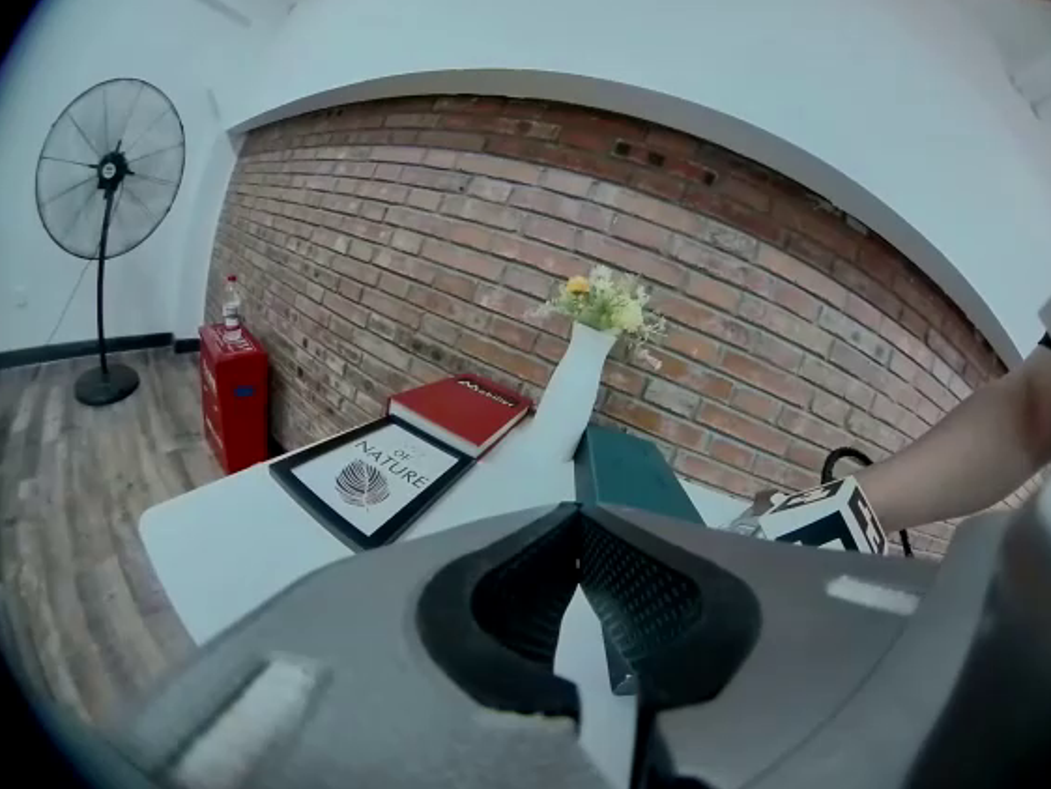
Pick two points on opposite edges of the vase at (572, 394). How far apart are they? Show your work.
True size ≈ 8.4 cm
Endpoints: (549, 385), (594, 404)
Size in the image = √((594 - 549)² + (404 - 385)²) = 49 px
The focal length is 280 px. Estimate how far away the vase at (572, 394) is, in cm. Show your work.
Depth = focal length × true size / size in the image = 280 × 8.4 / 49 = 48.0 cm
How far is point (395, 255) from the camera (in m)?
0.654
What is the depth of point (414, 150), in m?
0.610
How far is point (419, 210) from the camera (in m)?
0.626
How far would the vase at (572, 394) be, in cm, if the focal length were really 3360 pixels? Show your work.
Depth = focal length × true size / size in the image = 3360 × 8.4 / 49 = 576.0 cm
